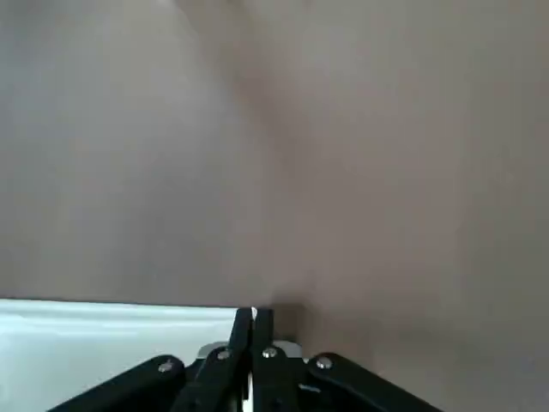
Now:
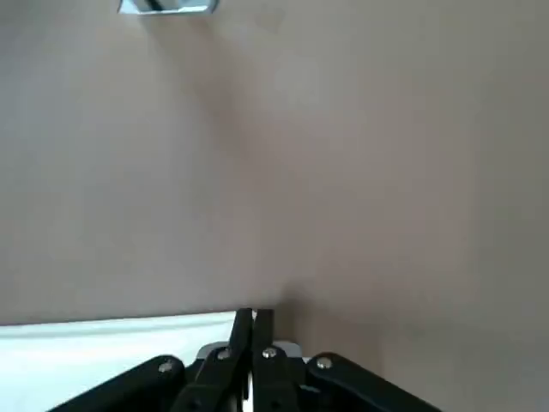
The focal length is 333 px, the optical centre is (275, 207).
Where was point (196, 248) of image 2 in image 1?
[225, 224]
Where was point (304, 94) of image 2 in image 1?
[339, 68]
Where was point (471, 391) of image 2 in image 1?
[520, 377]
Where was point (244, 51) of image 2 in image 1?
[276, 23]
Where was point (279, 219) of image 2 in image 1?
[313, 196]
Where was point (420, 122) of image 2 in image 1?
[464, 98]
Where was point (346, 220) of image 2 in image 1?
[384, 197]
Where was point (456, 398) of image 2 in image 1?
[504, 384]
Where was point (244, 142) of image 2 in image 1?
[275, 117]
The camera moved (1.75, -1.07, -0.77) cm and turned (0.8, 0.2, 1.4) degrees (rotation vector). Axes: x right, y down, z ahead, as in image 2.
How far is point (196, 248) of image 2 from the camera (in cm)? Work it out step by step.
In image 1: (225, 224)
Lens distortion: small
Corrected for the turn = (225, 224) rotated by (-0.8, -0.2, -1.4) degrees = (224, 230)
Disparity in x = 224 - 196 = 28 px
Pixels from centre = 224 - 275 = -51 px
Depth = (focal length * move right - pixels from centre * move ahead) / disparity = (333 * 1.75 - (-51) * (-0.77)) / 28 = (582.75 - 39.27) / 28 = 543.48 / 28 = 19.4 cm
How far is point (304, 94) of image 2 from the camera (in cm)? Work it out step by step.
In image 1: (339, 68)
Lens distortion: small
Corrected for the turn = (339, 68) rotated by (-0.8, -0.2, -1.4) degrees = (334, 72)
Disparity in x = 334 - 304 = 30 px
Pixels from centre = 334 - 275 = 59 px
Depth = (focal length * move right - pixels from centre * move ahead) / disparity = (333 * 1.75 - 59 * (-0.77)) / 30 = (582.75 - (-45.43)) / 30 = 628.18 / 30 = 20.9 cm
